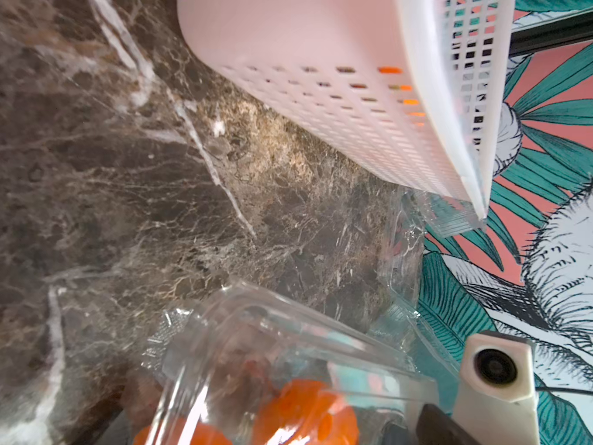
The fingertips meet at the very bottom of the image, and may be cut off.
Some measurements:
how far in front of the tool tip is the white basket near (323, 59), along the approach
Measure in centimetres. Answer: 4.3cm
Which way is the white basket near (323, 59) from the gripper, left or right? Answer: right
